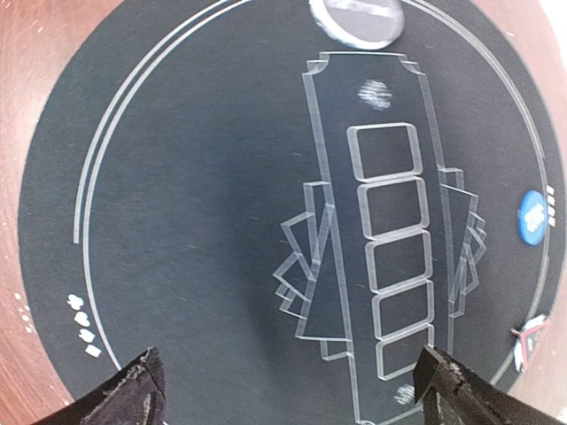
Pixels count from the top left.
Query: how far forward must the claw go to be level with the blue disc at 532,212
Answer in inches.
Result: 5.2in
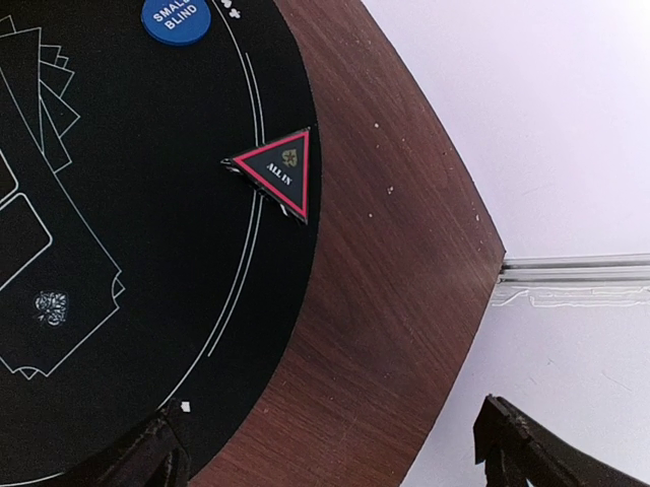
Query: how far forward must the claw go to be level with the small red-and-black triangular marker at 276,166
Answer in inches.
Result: 6.0in
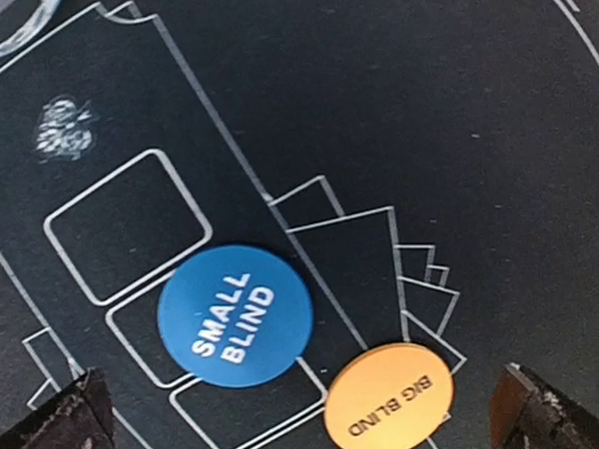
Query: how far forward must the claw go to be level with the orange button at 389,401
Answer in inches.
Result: 1.4in
